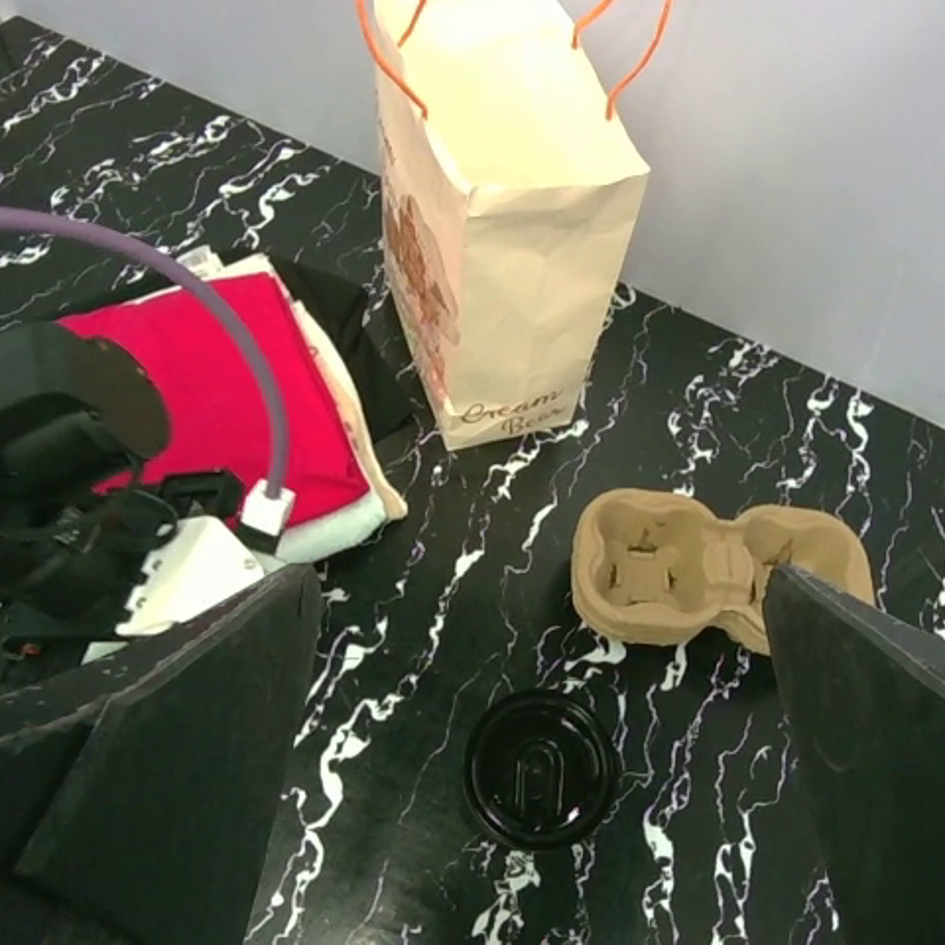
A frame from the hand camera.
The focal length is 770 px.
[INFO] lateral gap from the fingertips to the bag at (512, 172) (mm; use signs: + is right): -17
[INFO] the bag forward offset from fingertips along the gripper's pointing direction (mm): 327
